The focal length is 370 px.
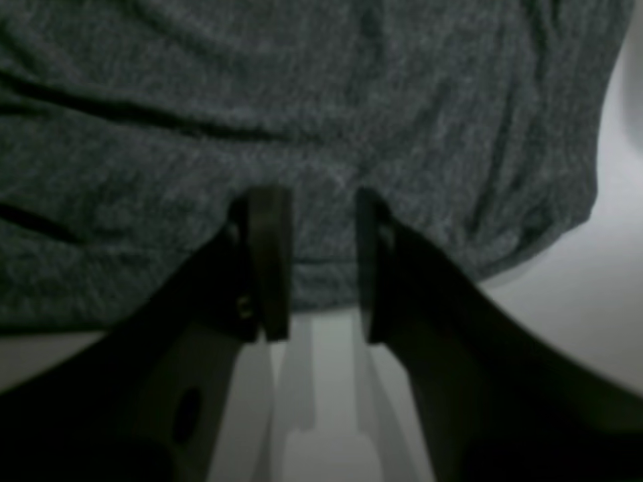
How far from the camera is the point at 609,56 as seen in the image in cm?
18.3

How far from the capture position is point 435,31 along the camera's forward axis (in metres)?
0.180

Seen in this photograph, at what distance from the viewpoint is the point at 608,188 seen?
0.182 m

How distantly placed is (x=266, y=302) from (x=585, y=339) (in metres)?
0.168

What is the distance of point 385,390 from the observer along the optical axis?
167 mm

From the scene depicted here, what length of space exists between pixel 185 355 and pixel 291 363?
107 millimetres

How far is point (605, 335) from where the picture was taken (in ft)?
0.582

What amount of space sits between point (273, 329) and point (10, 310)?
0.468 ft

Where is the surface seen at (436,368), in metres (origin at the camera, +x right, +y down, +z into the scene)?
(0.022, 0.024, 0.069)

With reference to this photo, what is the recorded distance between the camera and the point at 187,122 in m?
0.170

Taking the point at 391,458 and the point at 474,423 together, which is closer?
the point at 474,423

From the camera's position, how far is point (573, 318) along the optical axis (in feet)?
0.578

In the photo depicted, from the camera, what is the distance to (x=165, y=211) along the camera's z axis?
15.7 cm

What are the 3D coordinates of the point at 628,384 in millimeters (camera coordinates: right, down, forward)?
(150, 70, 177)

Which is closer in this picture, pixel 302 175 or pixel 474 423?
pixel 474 423

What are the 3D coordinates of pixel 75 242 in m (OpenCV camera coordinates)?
(-0.110, 0.000, 0.163)

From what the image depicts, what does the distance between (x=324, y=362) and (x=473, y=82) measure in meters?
0.152

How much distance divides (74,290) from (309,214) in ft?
0.362

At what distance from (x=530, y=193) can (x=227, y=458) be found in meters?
0.181

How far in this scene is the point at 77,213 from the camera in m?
0.156

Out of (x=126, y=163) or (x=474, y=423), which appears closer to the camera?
(x=474, y=423)
